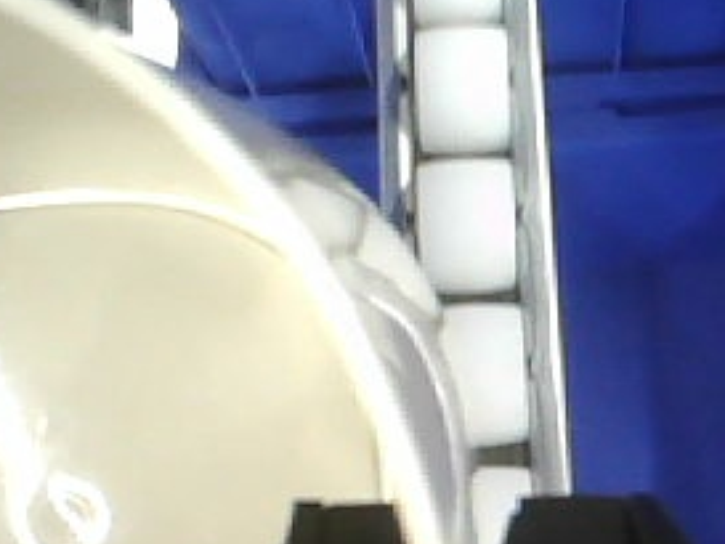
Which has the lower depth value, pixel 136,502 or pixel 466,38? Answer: pixel 136,502
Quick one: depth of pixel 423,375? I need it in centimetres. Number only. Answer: 11.7
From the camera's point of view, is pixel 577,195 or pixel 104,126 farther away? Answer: pixel 577,195
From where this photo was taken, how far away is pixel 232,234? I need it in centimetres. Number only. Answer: 17.7
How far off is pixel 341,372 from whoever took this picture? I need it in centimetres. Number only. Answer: 17.6
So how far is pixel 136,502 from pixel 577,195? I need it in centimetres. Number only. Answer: 57.7
